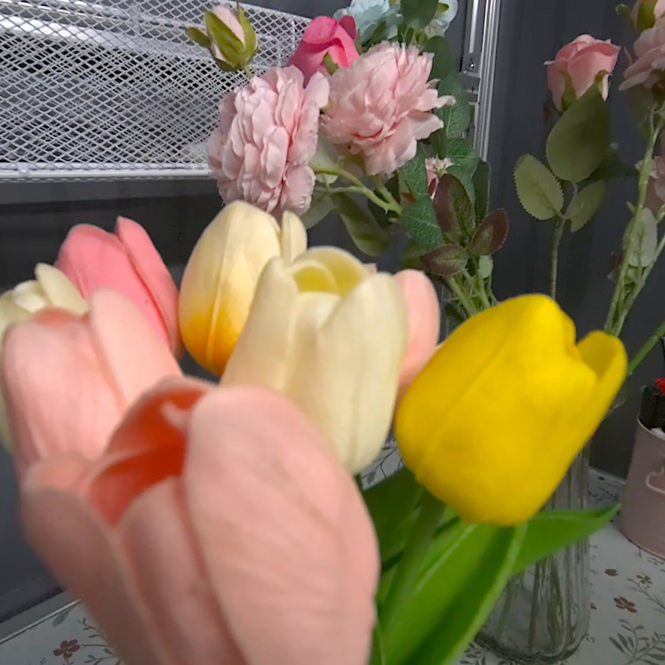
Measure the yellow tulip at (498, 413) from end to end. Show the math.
Physical span ≈ 4.1 cm
Opposite edges: (440, 499), (565, 315)
Apparent span = √((565 − 440)² + (499 − 315)²) = 222 px
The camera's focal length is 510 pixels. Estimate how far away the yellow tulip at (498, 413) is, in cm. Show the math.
Depth = focal length × physical span ÷ apparent span = 510 × 4.1 ÷ 222 = 9.4 cm
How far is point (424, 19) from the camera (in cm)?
42.1
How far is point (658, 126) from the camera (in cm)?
34.0
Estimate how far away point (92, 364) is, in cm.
7.9
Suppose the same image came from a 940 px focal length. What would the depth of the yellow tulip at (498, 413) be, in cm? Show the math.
Depth = focal length × physical span ÷ apparent span = 940 × 4.1 ÷ 222 = 17.4 cm
